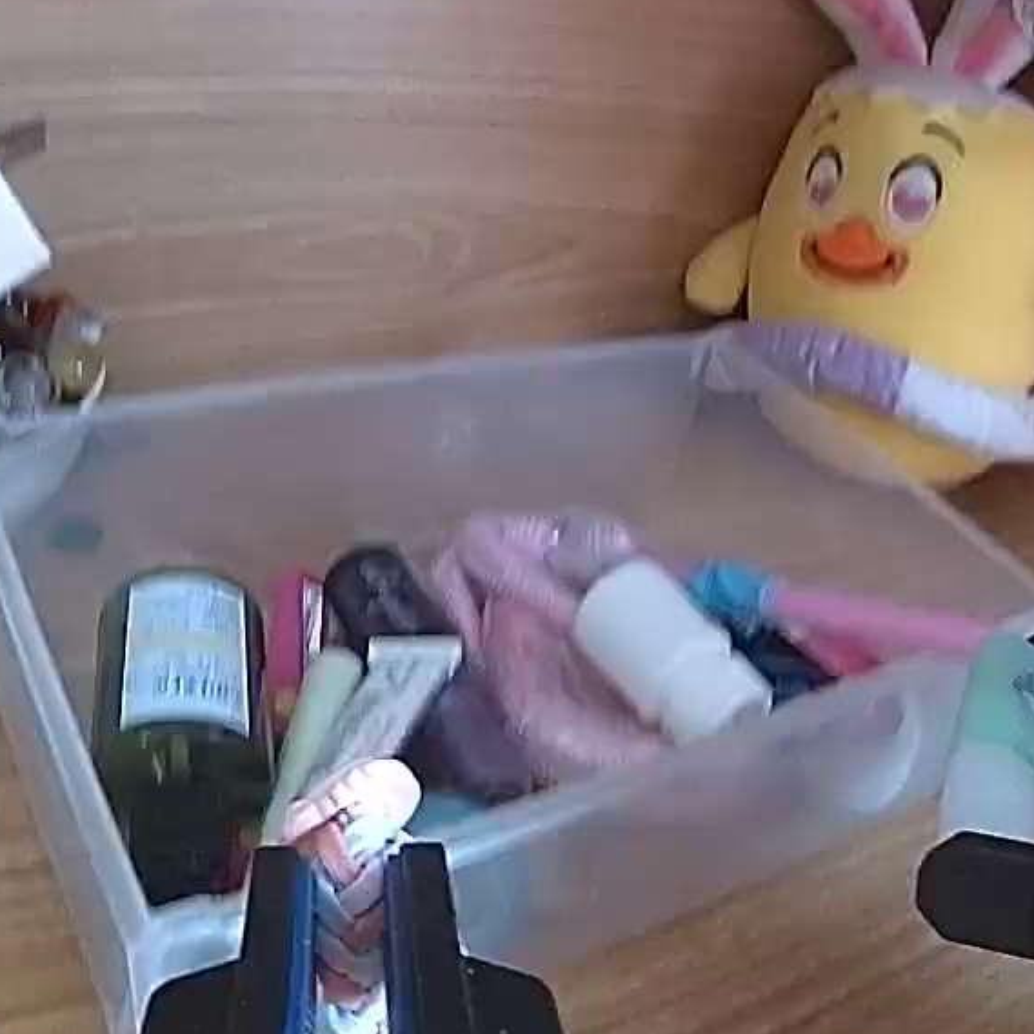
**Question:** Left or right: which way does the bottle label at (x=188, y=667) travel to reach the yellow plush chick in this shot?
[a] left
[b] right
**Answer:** b

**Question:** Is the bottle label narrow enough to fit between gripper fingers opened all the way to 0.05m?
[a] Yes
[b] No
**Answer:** a

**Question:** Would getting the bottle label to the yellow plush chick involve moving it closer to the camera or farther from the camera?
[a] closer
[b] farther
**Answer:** b

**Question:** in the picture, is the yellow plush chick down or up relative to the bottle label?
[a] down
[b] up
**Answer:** b

